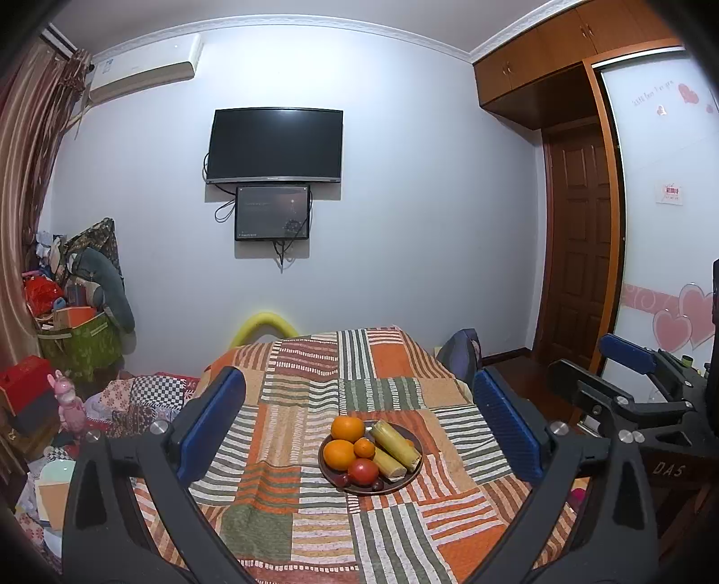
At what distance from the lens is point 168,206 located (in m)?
1.197

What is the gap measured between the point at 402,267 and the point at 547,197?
1434 mm

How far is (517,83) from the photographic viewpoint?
1.175 metres

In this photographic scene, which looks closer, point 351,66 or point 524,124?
point 351,66

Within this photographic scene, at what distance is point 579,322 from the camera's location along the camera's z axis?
1.580 meters

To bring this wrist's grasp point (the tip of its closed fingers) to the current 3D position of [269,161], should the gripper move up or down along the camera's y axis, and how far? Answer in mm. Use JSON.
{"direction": "up", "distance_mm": 695}

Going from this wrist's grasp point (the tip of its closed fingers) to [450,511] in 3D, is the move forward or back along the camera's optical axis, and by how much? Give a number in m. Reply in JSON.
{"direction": "forward", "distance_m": 0.172}

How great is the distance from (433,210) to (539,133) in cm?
137.7

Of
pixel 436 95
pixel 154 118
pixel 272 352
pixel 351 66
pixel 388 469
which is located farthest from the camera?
pixel 436 95

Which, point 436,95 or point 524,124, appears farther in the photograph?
point 524,124

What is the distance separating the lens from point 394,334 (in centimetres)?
95.3

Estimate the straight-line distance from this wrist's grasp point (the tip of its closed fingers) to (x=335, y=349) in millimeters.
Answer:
722

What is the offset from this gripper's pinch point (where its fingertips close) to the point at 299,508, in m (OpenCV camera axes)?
(-0.094, 0.301, 0.188)

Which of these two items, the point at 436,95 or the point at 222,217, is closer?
the point at 222,217

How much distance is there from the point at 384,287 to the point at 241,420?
1227 mm

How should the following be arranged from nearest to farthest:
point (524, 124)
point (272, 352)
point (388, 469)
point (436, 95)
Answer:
point (388, 469) < point (272, 352) < point (436, 95) < point (524, 124)

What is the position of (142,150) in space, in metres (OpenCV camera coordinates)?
(-1.266, -0.811, 1.068)

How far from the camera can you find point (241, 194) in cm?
124.3

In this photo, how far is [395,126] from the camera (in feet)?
4.815

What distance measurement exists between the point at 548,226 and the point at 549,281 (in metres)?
0.448

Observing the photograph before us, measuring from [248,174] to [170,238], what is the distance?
1.840ft

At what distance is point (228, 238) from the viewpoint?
133.8 cm

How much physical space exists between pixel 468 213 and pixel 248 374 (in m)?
1.639

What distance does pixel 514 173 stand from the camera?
69.78 inches

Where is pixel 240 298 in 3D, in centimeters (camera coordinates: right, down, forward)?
(-65.8, 4.4, 141.2)

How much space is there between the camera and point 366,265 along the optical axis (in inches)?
62.09

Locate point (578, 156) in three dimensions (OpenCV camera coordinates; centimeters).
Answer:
(165.2, -101.6, 142.8)
